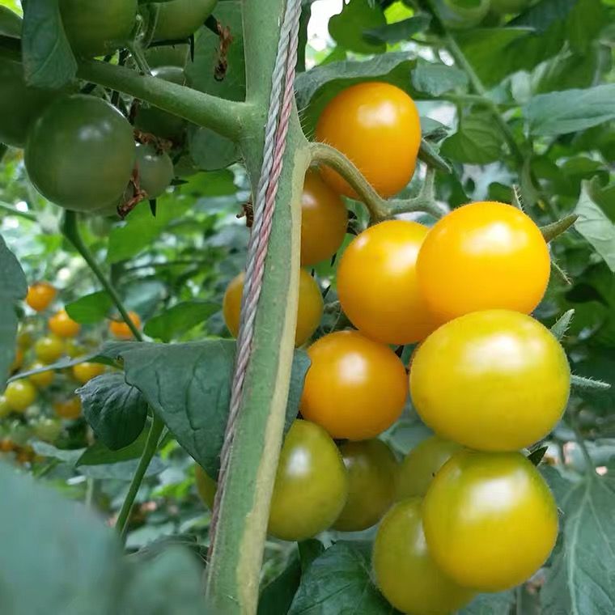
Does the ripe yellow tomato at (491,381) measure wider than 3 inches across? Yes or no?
No.
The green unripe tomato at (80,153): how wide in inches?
1.0
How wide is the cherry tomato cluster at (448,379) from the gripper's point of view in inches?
3.2
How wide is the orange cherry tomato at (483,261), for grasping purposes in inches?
1.1
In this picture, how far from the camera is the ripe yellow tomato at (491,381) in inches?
8.9
